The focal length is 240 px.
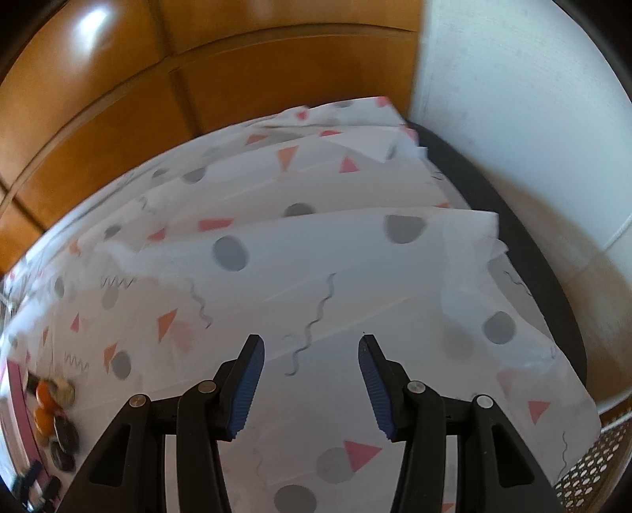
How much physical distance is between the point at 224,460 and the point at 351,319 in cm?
15.2

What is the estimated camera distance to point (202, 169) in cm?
23.2

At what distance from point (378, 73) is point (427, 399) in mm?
443

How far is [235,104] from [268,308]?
0.298 m

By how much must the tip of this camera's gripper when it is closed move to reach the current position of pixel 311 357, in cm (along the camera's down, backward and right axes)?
(2.4, -4.4, -0.1)

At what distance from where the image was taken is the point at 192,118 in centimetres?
27.0

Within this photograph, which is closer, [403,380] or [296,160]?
[403,380]

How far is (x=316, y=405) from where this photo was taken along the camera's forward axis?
15.7 cm

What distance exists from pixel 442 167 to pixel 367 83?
0.638 ft

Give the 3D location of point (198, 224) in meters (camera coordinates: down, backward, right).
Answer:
(-0.053, -0.233, -0.118)

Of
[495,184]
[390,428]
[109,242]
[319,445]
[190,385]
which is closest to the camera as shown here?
[390,428]

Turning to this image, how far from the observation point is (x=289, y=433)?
148mm

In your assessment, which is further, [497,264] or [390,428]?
[497,264]

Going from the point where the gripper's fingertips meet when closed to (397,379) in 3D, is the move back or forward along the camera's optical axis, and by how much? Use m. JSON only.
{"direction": "back", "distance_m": 0.050}

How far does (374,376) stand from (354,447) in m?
0.099

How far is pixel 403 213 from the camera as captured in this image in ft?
0.536

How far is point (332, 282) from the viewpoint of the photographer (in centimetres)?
18.6

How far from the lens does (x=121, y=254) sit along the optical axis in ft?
0.719

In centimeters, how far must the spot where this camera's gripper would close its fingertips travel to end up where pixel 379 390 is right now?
5.5

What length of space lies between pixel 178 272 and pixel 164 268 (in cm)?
1.8

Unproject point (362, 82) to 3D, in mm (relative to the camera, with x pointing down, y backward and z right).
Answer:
(-316, -299, 85)

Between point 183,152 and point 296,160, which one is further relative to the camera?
point 183,152

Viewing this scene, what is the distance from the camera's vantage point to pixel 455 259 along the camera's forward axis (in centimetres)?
15.6

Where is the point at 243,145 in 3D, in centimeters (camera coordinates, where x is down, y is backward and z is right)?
(-18.2, -29.7, -9.4)

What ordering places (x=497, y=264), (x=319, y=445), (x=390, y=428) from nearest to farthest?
(x=390, y=428), (x=319, y=445), (x=497, y=264)

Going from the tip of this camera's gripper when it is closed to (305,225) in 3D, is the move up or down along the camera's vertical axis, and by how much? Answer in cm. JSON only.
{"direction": "up", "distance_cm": 7.3}

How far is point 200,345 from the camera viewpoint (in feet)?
0.595
